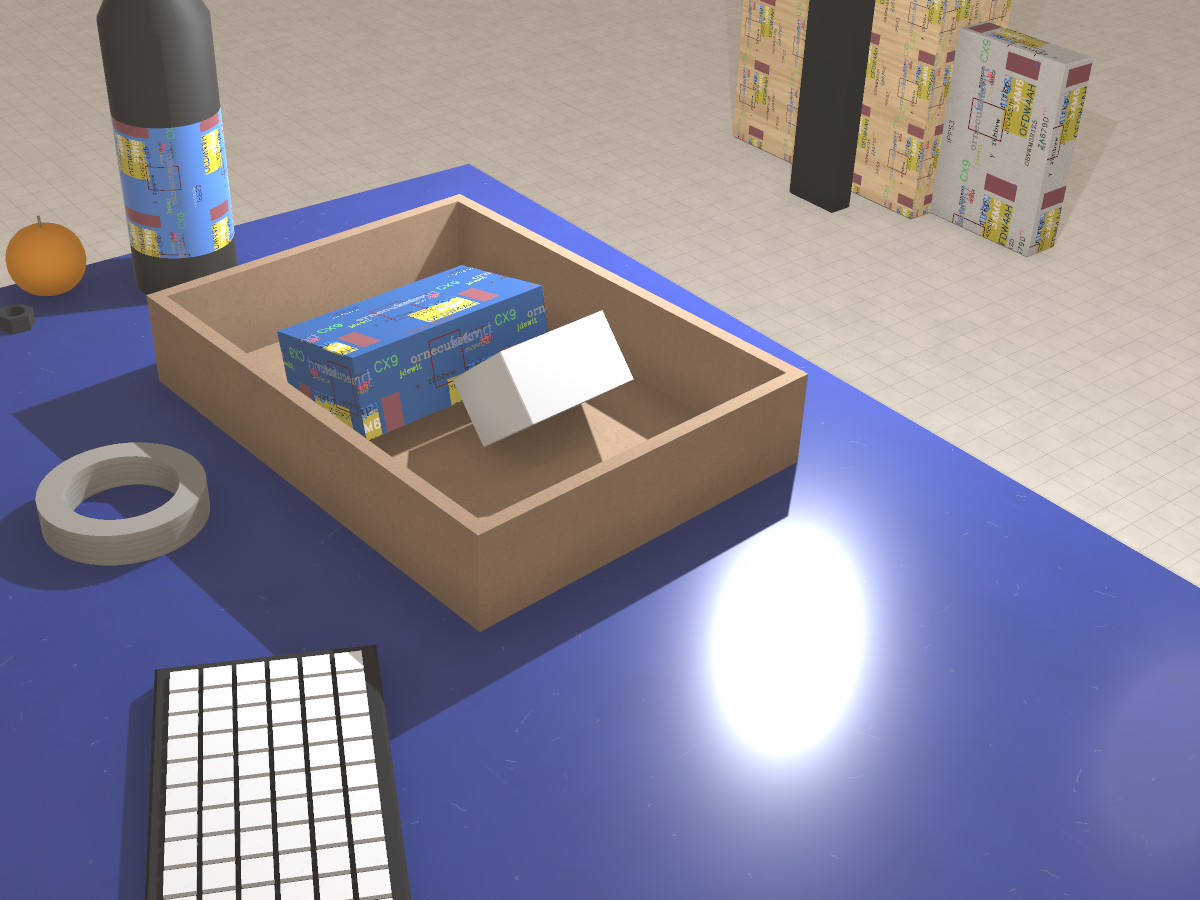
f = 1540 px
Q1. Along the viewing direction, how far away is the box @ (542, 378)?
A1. About 42.9 inches.

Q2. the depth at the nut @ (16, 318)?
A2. 49.5 inches from the camera.

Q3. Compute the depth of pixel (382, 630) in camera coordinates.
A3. That's 38.0 inches.

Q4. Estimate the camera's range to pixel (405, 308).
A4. 45.7 inches or so.

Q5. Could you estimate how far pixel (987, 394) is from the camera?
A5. Approximately 107.8 inches.

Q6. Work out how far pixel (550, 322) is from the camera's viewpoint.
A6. 50.7 inches, roughly.

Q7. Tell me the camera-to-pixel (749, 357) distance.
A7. I'd say 44.1 inches.

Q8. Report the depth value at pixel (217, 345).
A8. Looks like 43.6 inches.

